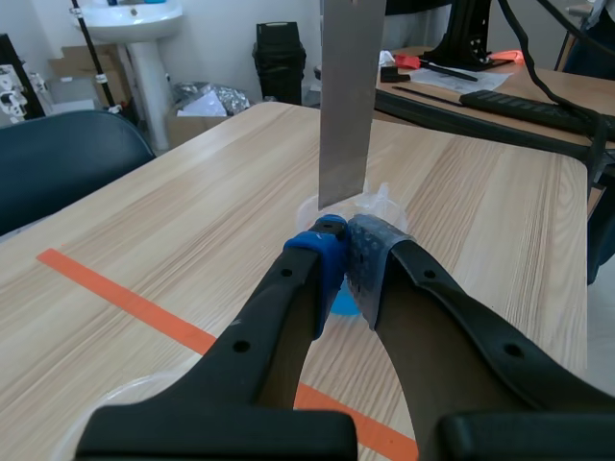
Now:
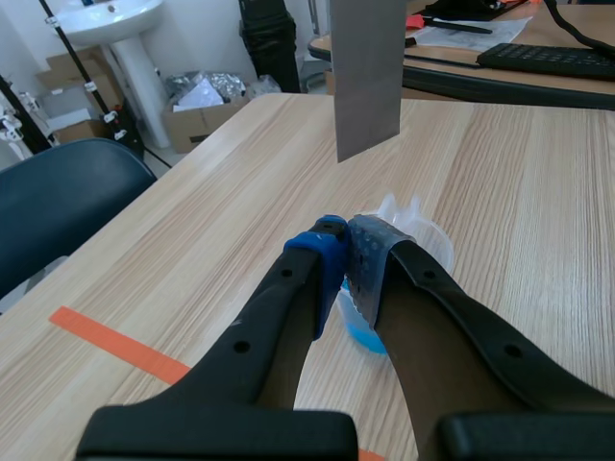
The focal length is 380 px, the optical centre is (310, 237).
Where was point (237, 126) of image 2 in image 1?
[238, 124]
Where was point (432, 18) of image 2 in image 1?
[428, 62]
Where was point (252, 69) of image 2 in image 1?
[258, 89]
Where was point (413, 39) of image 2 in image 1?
[408, 76]
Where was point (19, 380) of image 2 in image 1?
out of view
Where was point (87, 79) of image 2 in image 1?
[100, 71]
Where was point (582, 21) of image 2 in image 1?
[558, 84]
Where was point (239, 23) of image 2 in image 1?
[254, 45]
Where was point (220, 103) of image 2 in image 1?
[223, 115]
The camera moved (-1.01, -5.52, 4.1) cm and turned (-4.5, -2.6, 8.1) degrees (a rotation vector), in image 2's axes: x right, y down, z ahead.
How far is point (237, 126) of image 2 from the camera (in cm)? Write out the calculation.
In image 1: (238, 124)
Lens distortion: small
With the camera's turn undone = (238, 124) rotated by (4.5, 2.6, -8.1) degrees = (237, 102)
Parallax in y = 102 - 126 = -24 px
Pixels from centre = 102 - 237 = -135 px
Depth = (focal length · move down - pixels from centre · move ahead) / parallax = (380 · (-5.52) - (-135) · 4.1) / (-24) = (-2097.6 - (-553.5)) / (-24) = -1544.1 / (-24) = 64.3 cm
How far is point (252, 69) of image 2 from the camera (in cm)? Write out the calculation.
In image 1: (258, 89)
Lens distortion: small
With the camera's turn undone = (258, 89) rotated by (4.5, 2.6, -8.1) degrees = (251, 63)
Parallax in y = 63 - 69 = -6 px, too small to triangulate
Depth ≈ 234.0 cm
